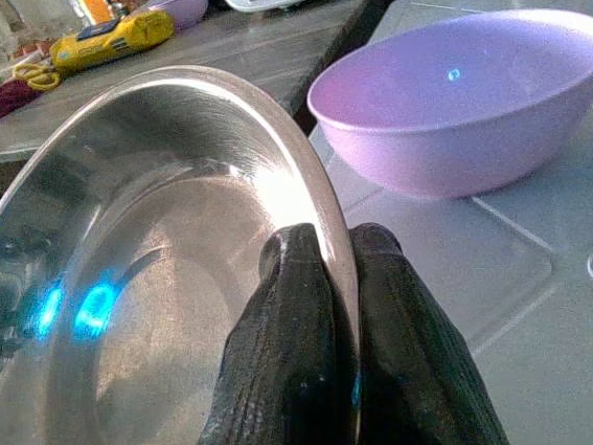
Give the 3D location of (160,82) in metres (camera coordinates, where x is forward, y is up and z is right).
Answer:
(0.125, 0.041, -0.040)

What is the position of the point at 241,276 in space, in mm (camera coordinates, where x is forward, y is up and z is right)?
(129, -16, -17)

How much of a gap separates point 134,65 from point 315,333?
814mm

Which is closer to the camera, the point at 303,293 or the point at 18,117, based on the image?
the point at 303,293

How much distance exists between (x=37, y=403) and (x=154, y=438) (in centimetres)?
5.8

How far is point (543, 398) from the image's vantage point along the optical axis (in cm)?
12.6

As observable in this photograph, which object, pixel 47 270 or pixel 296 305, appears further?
pixel 47 270

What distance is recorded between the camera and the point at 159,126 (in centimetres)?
14.2

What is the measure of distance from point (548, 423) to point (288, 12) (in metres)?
0.712

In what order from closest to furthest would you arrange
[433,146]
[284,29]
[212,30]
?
[433,146]
[284,29]
[212,30]

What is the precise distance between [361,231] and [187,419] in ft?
0.272

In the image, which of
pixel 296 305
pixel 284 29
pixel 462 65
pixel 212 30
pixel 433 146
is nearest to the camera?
pixel 296 305

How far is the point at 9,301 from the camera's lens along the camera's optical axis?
16.5cm

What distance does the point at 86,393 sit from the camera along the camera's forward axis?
0.158m

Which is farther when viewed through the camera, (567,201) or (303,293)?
(567,201)

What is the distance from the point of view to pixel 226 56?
603mm

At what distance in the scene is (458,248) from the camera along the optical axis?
0.611ft

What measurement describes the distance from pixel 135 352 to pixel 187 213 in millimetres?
53

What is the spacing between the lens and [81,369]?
162 mm

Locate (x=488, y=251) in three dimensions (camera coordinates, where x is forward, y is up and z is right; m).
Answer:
(0.178, -0.012, 0.081)

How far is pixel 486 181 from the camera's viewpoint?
0.181 metres

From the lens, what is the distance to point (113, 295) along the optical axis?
0.166 metres
